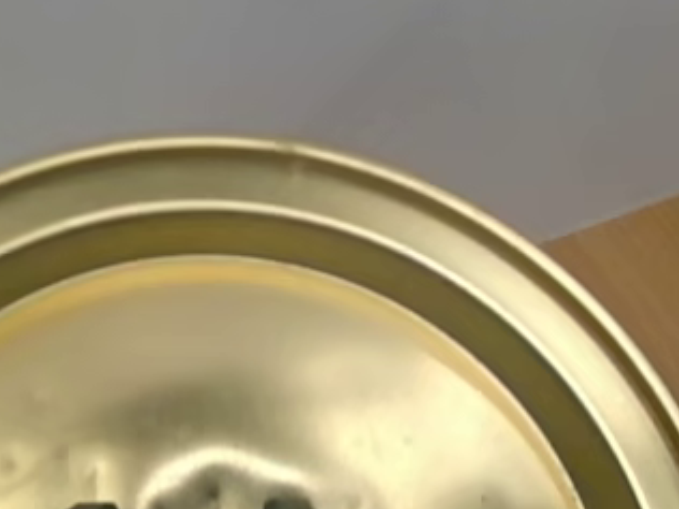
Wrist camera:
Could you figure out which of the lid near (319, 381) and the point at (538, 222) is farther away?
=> point at (538, 222)
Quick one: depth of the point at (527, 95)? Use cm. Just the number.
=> 40.1
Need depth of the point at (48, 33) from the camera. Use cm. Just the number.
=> 28.5
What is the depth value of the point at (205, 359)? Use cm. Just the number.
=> 14.9
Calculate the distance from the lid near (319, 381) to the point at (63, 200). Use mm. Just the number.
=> 56
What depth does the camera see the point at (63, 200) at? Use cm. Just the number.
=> 15.0
